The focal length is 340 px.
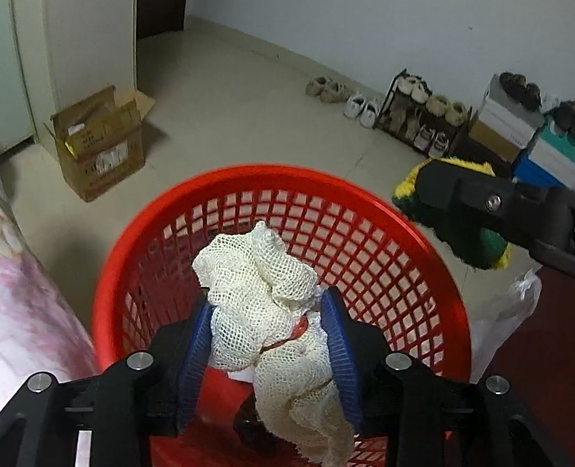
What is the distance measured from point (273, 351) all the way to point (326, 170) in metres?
1.253

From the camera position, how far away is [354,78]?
175.0 cm

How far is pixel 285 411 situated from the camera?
3.69 inches

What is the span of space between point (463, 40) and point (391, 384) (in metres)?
1.751

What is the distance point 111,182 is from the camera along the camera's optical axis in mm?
996

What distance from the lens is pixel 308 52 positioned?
5.844 ft

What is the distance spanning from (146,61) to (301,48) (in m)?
0.896

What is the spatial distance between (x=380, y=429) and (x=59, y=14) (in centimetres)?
102.8

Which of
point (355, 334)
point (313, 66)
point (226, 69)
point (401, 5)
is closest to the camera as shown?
point (355, 334)

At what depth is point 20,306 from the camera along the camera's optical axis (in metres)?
0.120

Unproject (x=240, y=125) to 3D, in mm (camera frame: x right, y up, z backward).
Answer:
(-196, 455, -1375)

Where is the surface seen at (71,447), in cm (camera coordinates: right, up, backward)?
(-4.9, -5.1, -5.6)

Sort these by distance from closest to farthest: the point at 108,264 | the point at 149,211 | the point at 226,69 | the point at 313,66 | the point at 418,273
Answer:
the point at 108,264
the point at 149,211
the point at 418,273
the point at 226,69
the point at 313,66

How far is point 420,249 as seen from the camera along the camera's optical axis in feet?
0.707

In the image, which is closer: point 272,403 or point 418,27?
point 272,403

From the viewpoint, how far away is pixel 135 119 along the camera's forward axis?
940 millimetres

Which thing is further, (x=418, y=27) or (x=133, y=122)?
(x=418, y=27)

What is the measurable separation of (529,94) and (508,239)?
151.3 centimetres

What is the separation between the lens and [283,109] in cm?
152.0

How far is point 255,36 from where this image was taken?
1870mm

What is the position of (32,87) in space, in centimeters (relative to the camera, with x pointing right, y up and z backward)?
(-84.2, 47.8, -82.2)

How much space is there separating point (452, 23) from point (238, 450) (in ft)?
5.792

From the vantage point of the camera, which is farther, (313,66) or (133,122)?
(313,66)
